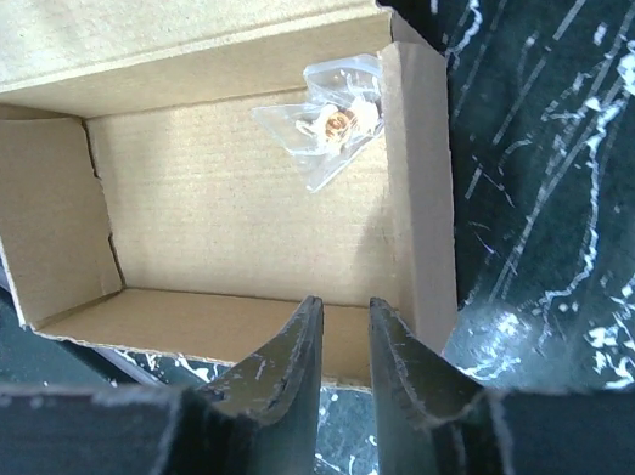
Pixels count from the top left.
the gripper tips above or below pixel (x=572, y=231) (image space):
below
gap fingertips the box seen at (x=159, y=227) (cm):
12.5
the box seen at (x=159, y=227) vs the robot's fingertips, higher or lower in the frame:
higher
